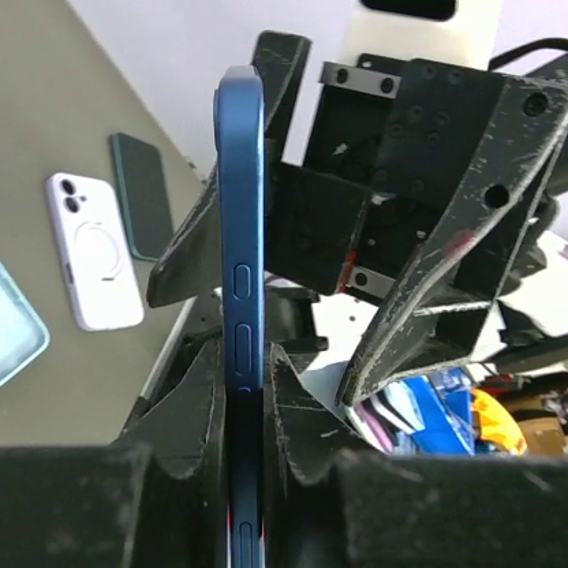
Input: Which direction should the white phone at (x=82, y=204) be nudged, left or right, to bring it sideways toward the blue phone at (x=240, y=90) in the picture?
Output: right
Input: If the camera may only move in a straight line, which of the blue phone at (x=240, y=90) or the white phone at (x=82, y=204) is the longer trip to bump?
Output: the white phone
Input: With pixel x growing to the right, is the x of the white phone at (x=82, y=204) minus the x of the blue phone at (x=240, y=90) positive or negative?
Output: negative
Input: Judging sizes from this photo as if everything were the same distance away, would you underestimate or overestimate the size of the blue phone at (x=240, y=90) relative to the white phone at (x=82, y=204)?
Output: overestimate
